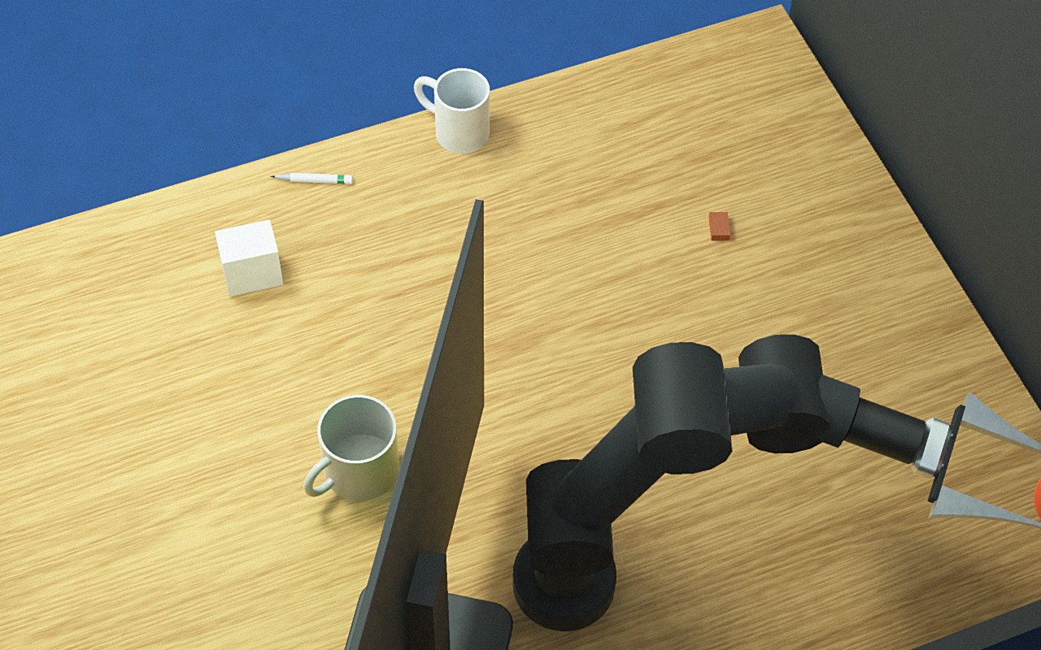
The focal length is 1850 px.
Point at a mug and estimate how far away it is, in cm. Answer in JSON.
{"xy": [459, 109], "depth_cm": 227.4}
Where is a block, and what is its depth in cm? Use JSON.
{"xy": [249, 257], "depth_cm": 216.7}
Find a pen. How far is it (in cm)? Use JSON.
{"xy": [315, 178], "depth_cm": 230.6}
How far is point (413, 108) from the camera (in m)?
3.488
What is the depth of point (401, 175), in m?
2.324
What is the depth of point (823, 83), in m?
2.416
